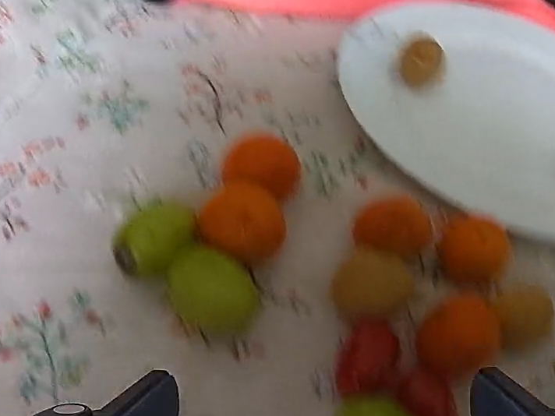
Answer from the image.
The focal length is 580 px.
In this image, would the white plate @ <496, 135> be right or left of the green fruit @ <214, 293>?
right
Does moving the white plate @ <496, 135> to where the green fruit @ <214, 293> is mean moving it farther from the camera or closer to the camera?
closer
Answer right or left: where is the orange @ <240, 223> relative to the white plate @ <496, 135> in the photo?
left
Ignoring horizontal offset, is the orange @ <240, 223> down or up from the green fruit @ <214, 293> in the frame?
up
